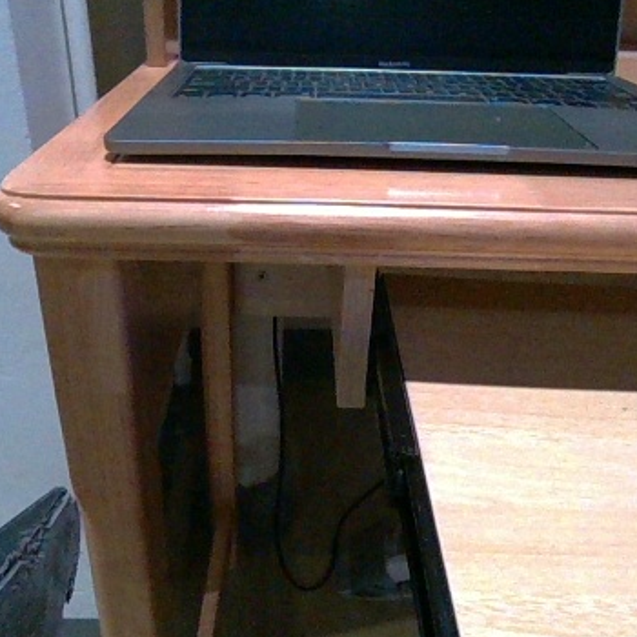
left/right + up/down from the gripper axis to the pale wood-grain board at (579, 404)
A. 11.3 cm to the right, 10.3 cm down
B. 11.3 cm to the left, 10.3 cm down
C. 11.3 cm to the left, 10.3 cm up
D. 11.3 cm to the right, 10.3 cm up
A. 11.3 cm to the right, 10.3 cm down
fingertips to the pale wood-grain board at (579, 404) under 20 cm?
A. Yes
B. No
B. No
